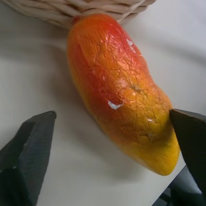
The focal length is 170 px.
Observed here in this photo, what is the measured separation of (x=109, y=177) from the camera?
12.8cm

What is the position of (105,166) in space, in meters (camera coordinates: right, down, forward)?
(0.002, 0.048, 0.128)

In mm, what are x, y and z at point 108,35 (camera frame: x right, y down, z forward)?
(3, -37, 92)

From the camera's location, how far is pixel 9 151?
0.193 ft

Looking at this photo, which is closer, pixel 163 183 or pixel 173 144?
pixel 173 144

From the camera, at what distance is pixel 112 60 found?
0.296ft

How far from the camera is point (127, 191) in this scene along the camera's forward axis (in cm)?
13.3

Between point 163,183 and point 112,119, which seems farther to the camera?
point 163,183

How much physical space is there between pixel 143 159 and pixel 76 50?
0.237ft

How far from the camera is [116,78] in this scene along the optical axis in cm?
9.0

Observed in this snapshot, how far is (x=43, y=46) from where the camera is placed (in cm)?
12.2

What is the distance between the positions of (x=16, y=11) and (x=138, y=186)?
0.540 ft

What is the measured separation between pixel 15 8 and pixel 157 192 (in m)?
0.184

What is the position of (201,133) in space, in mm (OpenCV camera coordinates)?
(41, 13, 73)

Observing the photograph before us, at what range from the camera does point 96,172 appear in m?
0.123

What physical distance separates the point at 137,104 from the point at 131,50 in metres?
0.032

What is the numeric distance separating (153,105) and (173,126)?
18 millimetres

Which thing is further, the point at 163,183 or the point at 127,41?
the point at 163,183

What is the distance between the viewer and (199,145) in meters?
0.074

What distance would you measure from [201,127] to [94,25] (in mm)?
73

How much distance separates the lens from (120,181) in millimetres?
132
